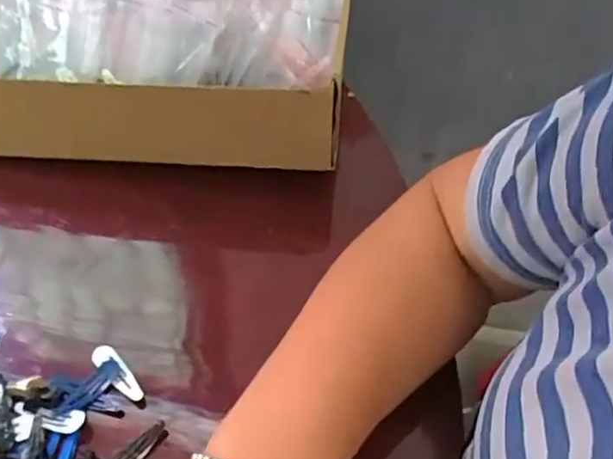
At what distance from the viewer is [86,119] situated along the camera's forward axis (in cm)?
44.2

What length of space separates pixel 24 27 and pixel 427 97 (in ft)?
2.091

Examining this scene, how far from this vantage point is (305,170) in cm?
47.3

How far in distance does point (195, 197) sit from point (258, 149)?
0.075m

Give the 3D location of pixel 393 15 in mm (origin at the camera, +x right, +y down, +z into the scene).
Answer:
(106, -262, 756)

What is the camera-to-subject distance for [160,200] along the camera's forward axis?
1.634 ft

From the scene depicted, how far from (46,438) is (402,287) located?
0.219 meters

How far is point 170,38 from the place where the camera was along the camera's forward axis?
1.441ft

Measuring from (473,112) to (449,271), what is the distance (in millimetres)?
747

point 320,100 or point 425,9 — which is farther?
point 425,9

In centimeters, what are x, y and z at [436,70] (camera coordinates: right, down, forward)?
(19.0, -23.1, 89.3)

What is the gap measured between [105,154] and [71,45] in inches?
3.50

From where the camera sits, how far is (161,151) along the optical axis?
46.4 cm

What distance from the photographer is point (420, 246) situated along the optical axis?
1.125ft

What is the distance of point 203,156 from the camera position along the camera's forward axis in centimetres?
46.5

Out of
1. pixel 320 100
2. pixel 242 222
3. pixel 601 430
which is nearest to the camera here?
pixel 601 430

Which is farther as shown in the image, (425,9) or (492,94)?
(492,94)

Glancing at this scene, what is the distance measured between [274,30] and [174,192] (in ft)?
0.495

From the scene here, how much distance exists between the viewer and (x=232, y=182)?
19.12 inches

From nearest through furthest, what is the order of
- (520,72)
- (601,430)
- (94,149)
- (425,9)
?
(601,430) < (94,149) < (425,9) < (520,72)

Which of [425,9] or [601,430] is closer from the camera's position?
[601,430]

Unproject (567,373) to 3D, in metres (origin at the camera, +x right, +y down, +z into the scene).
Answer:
(0.098, 0.054, 0.225)

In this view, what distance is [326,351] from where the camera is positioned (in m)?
0.292
